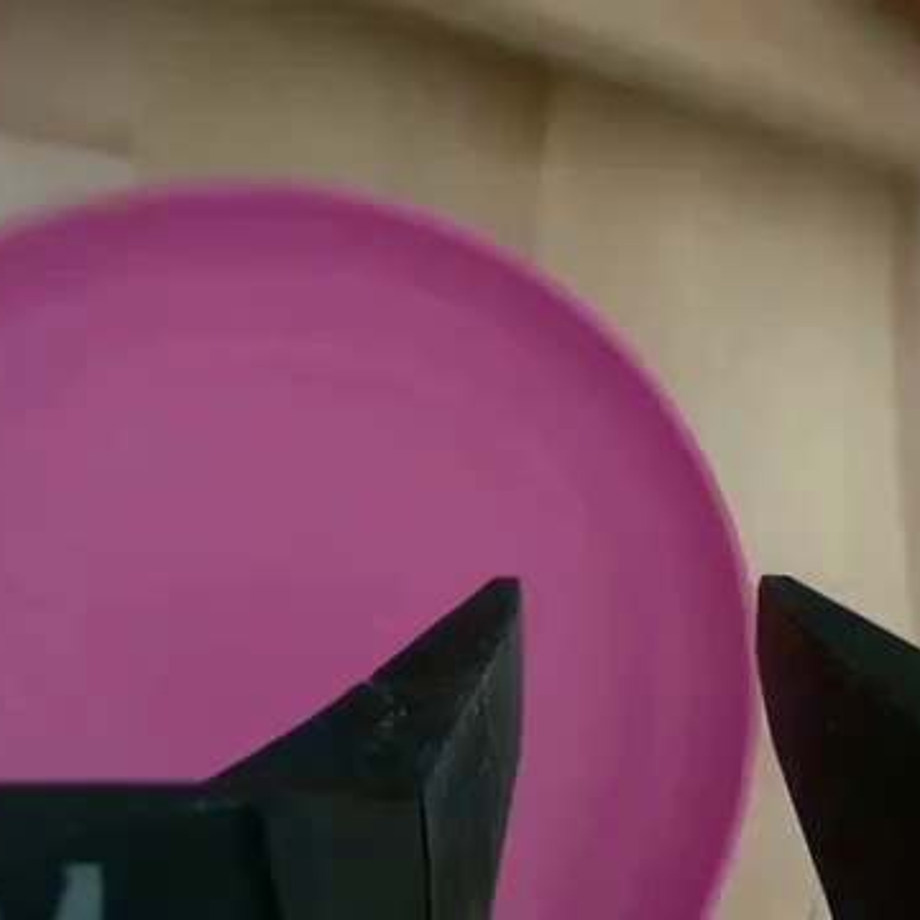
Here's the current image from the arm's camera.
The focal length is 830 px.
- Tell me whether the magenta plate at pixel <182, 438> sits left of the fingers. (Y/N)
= Y
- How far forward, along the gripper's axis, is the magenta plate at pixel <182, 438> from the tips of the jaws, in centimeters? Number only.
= 7.3
